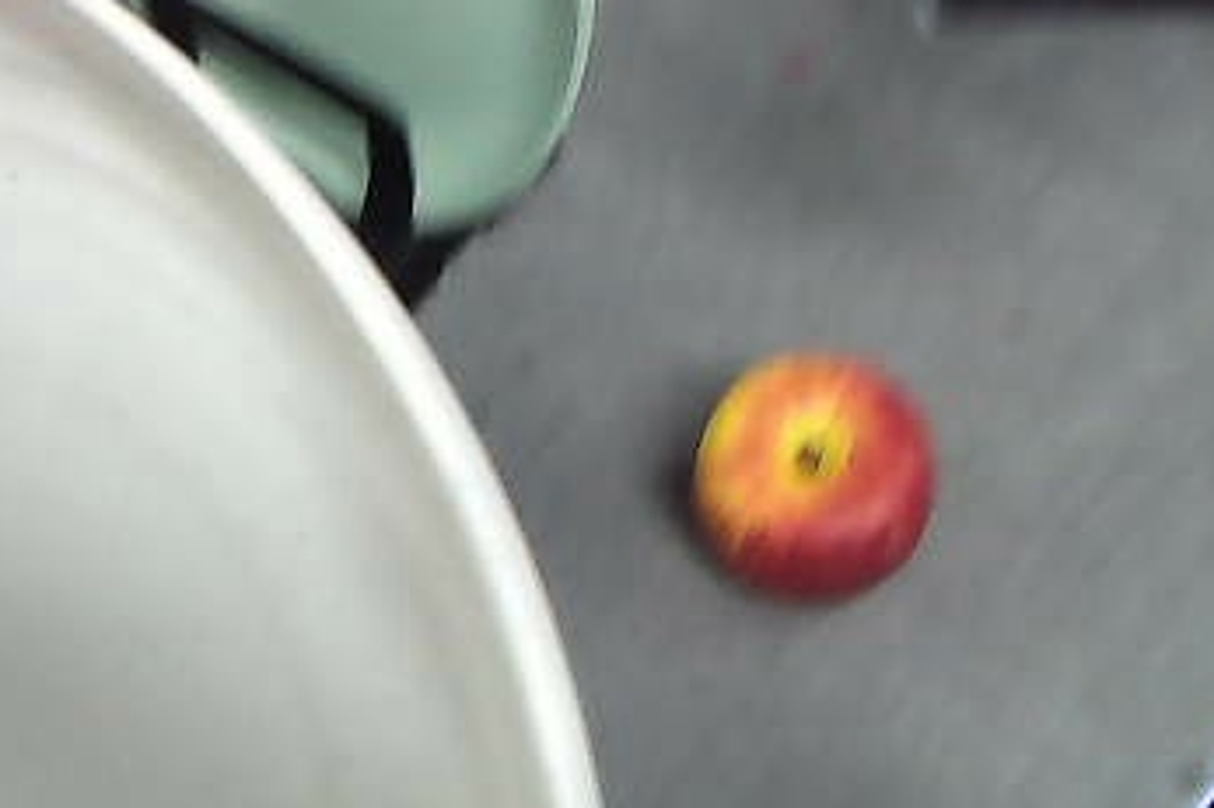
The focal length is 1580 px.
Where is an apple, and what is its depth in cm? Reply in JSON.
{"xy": [813, 466], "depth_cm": 47.3}
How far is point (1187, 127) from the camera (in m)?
0.577
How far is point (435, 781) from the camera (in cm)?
14.8
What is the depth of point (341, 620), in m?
0.150
